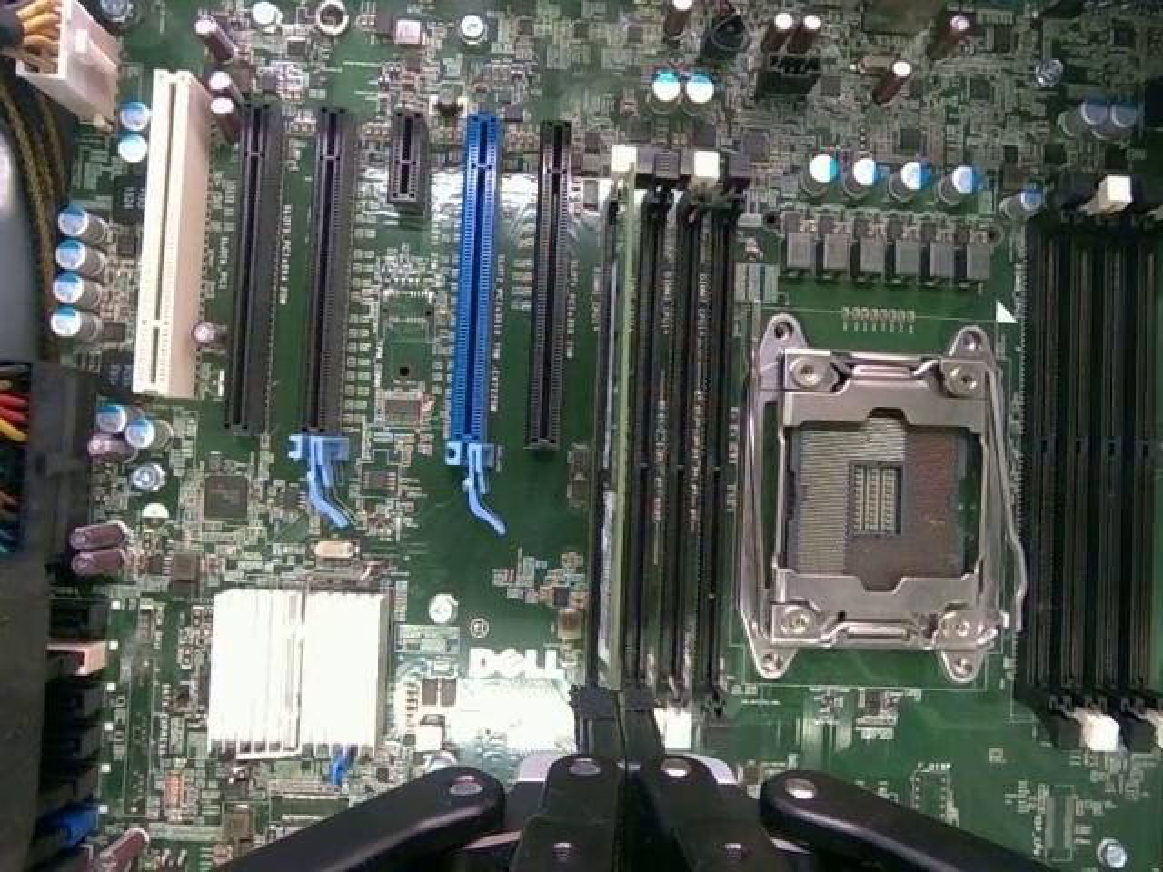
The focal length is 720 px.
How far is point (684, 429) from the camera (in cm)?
20.3
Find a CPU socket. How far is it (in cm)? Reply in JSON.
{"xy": [878, 540], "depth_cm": 20.3}
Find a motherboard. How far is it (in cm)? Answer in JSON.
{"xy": [680, 349], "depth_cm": 20.4}
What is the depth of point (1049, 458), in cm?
20.7
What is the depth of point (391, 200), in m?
0.194
